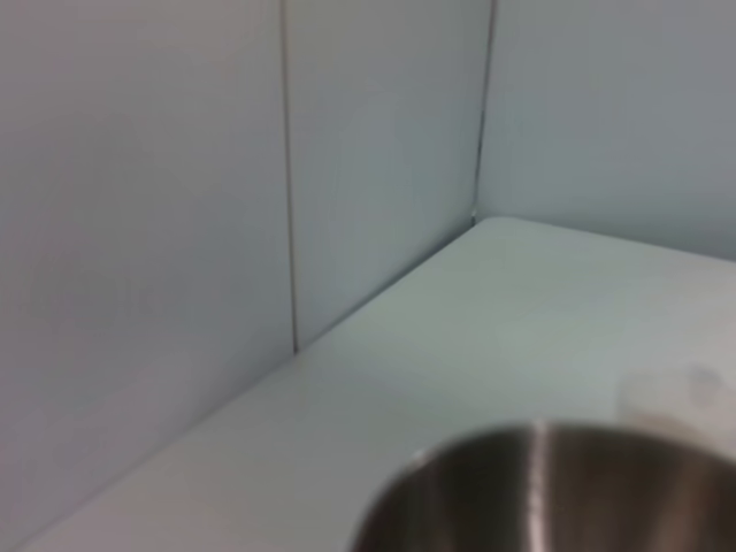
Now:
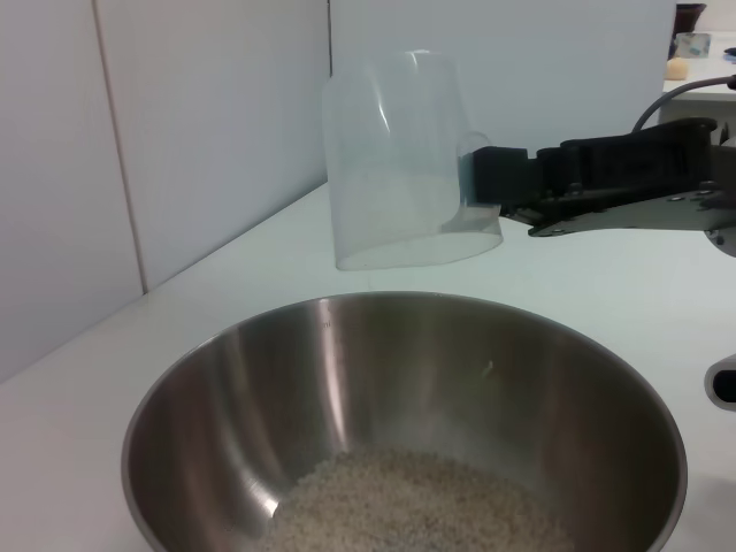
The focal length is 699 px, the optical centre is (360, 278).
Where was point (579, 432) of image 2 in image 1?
out of view
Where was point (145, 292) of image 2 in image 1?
[296, 350]
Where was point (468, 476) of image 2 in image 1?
out of view
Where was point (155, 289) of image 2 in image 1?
[307, 347]
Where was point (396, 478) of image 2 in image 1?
out of view
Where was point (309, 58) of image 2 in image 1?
[464, 106]
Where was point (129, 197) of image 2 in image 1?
[292, 259]
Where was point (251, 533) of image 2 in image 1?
out of view
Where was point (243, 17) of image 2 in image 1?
[410, 72]
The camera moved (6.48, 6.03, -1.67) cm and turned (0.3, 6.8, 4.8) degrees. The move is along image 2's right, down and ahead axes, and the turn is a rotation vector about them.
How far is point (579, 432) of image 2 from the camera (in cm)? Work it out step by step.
Match in image 1: out of view, so can't triangulate
Depth ≈ 33.7 cm
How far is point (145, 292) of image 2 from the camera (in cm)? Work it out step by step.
Match in image 1: (296, 350)
Lens distortion: small
Corrected for the turn = (296, 350) rotated by (-0.3, -6.8, -4.8) degrees = (218, 364)
Disparity in x = 218 - 145 = 73 px
Pixels from centre = 218 - 360 = -142 px
Depth = (focal length × move right - pixels from centre × move ahead) / disparity = (699 × 6.48 - (-142) × (-1.67)) / 73 = (4529.52 - 237.14) / 73 = 4292.38 / 73 = 58.8 cm
